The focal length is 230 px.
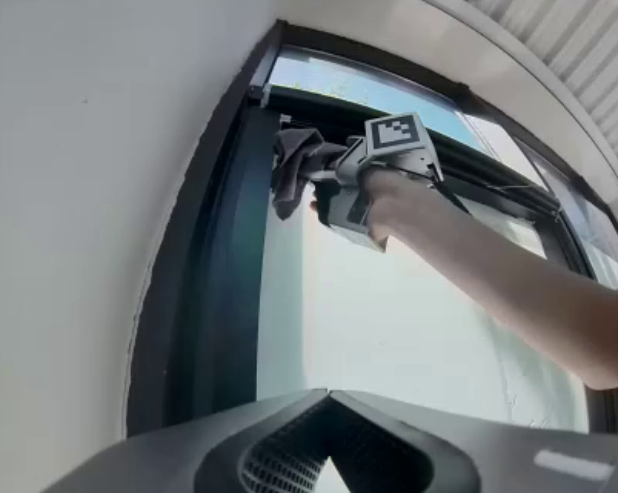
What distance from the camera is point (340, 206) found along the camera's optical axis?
0.882 ft

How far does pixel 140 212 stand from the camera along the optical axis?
0.529ft

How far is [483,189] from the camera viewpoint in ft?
1.54

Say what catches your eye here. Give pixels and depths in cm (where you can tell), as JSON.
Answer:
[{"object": "cloth", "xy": [291, 169], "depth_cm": 31.0}, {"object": "glass", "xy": [414, 329]}]

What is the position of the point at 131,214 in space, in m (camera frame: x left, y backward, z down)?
(0.128, -0.148, -0.026)

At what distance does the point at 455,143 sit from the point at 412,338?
0.39 m

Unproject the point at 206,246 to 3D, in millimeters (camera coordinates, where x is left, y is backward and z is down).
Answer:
(98, -215, -1)

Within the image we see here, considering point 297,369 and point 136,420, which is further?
point 297,369

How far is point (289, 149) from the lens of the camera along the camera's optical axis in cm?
31.1

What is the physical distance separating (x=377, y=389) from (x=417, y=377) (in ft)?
0.21

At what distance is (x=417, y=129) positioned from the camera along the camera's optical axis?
9.17 inches

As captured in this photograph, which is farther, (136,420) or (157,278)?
(157,278)

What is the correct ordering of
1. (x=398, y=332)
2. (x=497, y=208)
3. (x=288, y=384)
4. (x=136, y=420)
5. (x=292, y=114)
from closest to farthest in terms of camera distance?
(x=136, y=420), (x=288, y=384), (x=398, y=332), (x=292, y=114), (x=497, y=208)

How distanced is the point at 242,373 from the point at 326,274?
0.19 m

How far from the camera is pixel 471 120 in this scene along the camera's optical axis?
3.041ft

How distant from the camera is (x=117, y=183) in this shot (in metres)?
0.13

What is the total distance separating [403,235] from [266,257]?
0.18m

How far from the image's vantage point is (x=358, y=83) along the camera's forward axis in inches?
32.57
